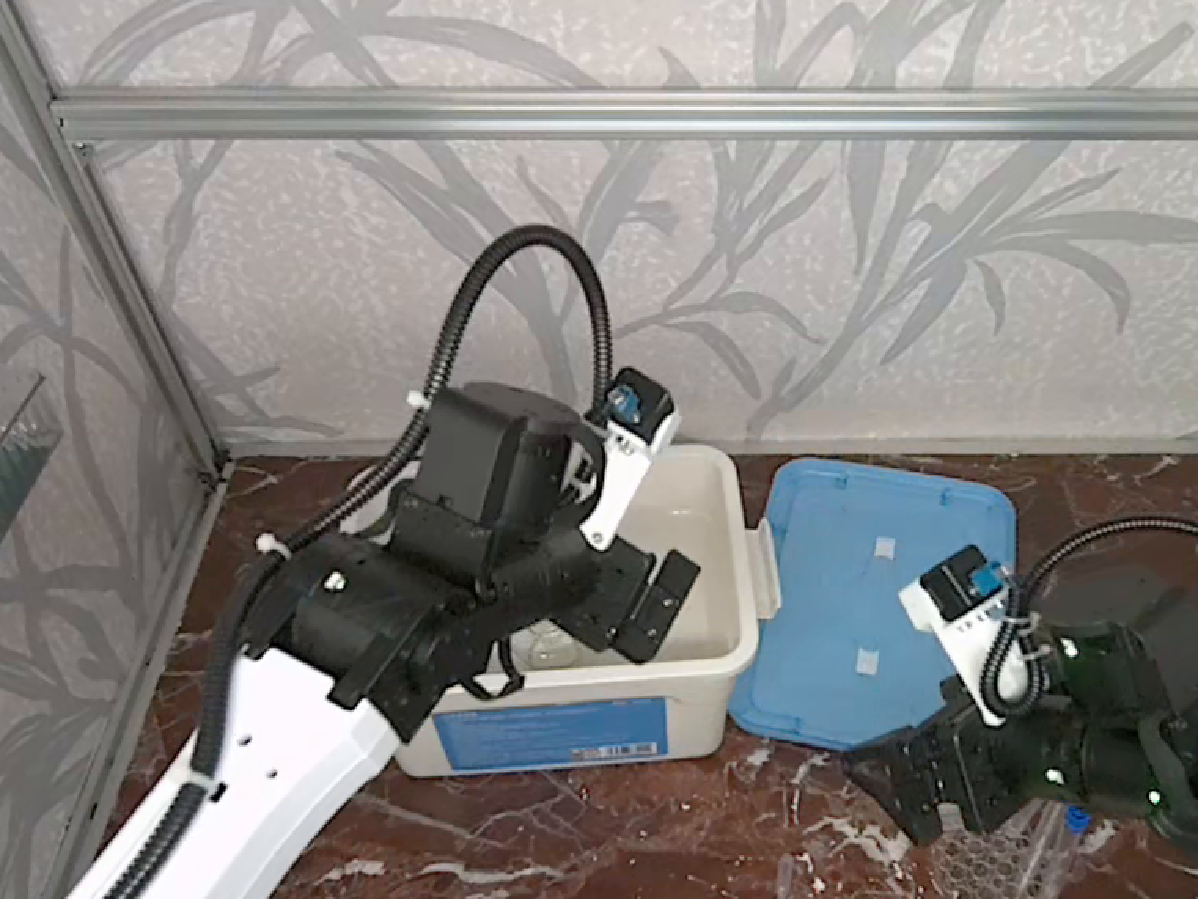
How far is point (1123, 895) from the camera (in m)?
0.930
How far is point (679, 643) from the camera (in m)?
1.079
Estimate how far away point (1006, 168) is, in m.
1.034
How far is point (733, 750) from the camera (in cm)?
100.8
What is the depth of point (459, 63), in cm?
95.5
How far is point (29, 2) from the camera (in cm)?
90.1
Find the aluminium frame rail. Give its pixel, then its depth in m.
(79, 117), 0.955 m
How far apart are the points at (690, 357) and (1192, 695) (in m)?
0.751
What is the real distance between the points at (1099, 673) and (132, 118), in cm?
88.4
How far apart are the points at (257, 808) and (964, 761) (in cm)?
35.8
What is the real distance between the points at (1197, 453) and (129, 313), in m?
1.095
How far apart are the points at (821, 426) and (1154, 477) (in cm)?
35.5
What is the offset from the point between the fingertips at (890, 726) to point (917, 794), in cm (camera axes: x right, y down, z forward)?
-0.2, 2.1, -10.2
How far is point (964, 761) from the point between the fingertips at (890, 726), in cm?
10.8
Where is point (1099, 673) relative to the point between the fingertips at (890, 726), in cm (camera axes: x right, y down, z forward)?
6.9, -5.3, -18.3
